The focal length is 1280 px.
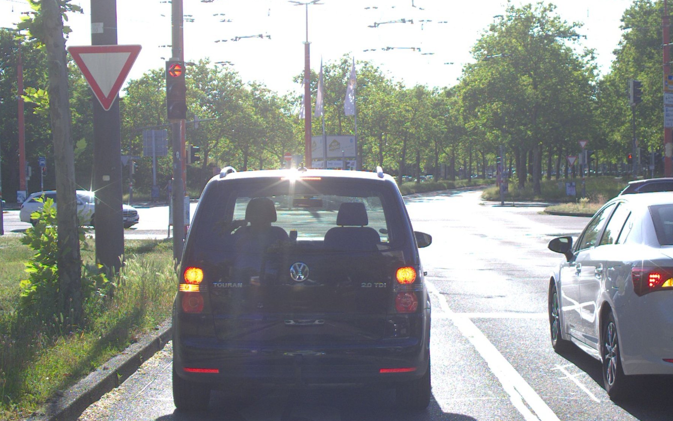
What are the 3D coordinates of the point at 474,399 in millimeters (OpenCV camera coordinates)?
(996, 1356, 9269)

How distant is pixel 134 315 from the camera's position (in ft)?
42.6

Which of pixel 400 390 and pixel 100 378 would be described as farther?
pixel 100 378

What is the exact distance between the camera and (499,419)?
27.0 ft

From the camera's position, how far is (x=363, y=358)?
7.94 meters

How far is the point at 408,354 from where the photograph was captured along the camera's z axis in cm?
799

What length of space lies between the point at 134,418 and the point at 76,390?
52 cm

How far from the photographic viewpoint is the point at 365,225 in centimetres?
808

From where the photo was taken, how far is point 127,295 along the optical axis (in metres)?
13.8

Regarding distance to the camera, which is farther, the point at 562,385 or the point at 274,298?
the point at 562,385

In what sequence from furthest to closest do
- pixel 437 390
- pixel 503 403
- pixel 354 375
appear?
pixel 437 390
pixel 503 403
pixel 354 375

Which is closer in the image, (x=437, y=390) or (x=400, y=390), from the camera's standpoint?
(x=400, y=390)

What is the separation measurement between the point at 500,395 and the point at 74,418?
3.19 metres

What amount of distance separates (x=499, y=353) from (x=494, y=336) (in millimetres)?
1301

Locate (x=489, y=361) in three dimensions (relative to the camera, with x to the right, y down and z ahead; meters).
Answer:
(1.33, 1.31, 11.15)

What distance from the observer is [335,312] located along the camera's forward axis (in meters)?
8.05

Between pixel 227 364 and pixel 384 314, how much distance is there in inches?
40.2

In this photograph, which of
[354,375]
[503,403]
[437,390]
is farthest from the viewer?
[437,390]

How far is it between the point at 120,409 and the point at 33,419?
1067 mm

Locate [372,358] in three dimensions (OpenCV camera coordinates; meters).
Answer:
(0.22, 0.91, 7.97)

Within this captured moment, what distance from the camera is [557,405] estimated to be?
8.87 meters

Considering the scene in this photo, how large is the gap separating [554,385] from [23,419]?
13.8ft

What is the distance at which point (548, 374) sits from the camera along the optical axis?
10395 millimetres
